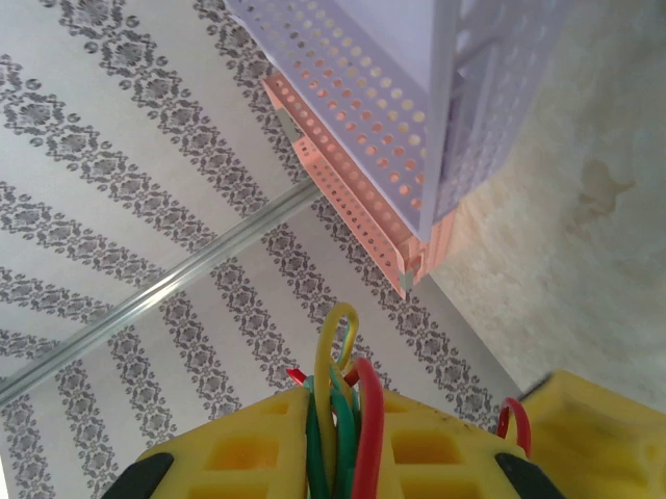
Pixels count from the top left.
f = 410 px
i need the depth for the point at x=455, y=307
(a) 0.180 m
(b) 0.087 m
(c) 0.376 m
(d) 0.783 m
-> (d) 0.783 m
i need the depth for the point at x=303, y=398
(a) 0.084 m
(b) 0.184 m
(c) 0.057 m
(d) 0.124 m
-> (a) 0.084 m
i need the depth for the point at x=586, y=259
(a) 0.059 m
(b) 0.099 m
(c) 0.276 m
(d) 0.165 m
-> (c) 0.276 m
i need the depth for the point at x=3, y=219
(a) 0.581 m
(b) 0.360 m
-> (a) 0.581 m
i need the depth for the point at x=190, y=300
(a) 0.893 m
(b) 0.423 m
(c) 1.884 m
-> (a) 0.893 m
